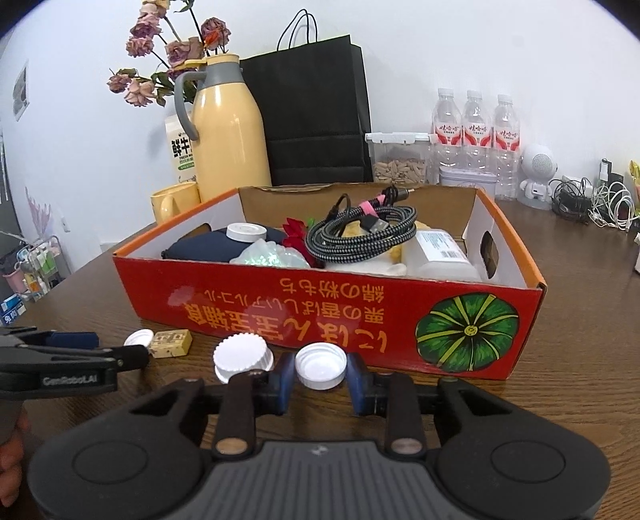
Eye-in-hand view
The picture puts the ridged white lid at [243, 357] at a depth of 18 centimetres.
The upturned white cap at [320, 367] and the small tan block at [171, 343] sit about 13 centimetres from each other.
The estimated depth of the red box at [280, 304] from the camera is 18 centimetres.
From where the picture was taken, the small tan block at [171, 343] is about 21 centimetres away.
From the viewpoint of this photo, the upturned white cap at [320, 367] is 14 centimetres away.
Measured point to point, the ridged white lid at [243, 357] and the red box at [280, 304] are 4 centimetres apart.
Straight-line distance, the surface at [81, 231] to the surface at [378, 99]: 147 centimetres.
